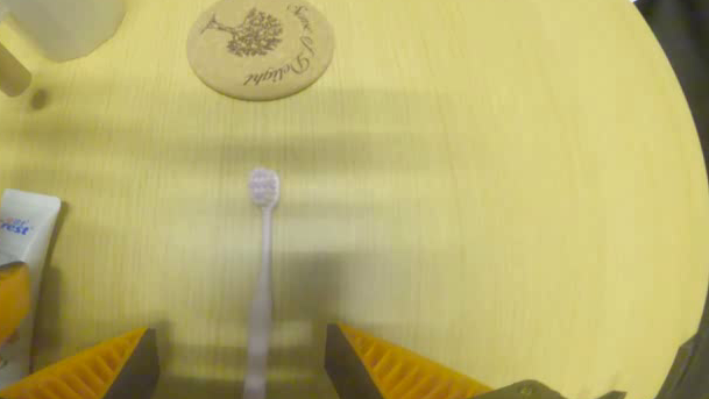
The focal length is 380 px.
**Question:** If I'm looking through this camera, how far away is the spot at pixel (261, 306), in m?
**Answer:** approximately 0.181m

**Question:** Work out how far the spot at pixel (283, 61) is from the camera's viewpoint. Answer in m.
**Answer:** approximately 0.217m

**Question:** What's the distance to the spot at pixel (346, 95) from the camera position, in m?
**Answer:** approximately 0.223m

**Question:** camera to the spot at pixel (388, 68) distance pls
Answer in m.
**Answer:** approximately 0.234m

**Question:** which is deeper the spot at pixel (217, 385) or the spot at pixel (410, 111)
**Answer:** the spot at pixel (410, 111)

**Question:** From the camera, how far is the spot at pixel (459, 87), in m?
**Answer:** approximately 0.241m

**Question:** Any idea how far the spot at pixel (346, 95) is from the spot at pixel (388, 68), in m?
**Answer:** approximately 0.040m

